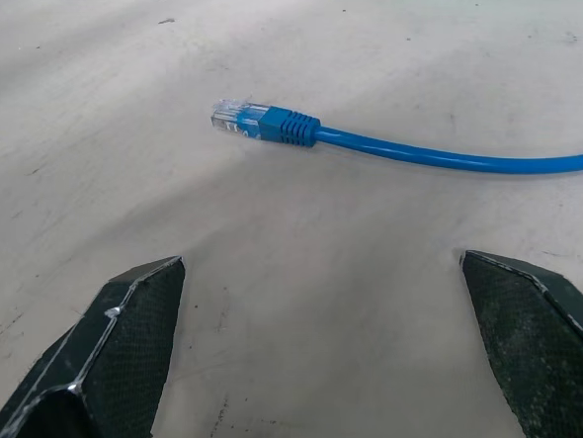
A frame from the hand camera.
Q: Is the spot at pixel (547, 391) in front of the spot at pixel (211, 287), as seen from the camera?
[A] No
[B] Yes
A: B
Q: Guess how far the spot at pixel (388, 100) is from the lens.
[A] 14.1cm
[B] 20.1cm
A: A
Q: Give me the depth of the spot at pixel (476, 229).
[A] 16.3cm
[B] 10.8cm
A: B
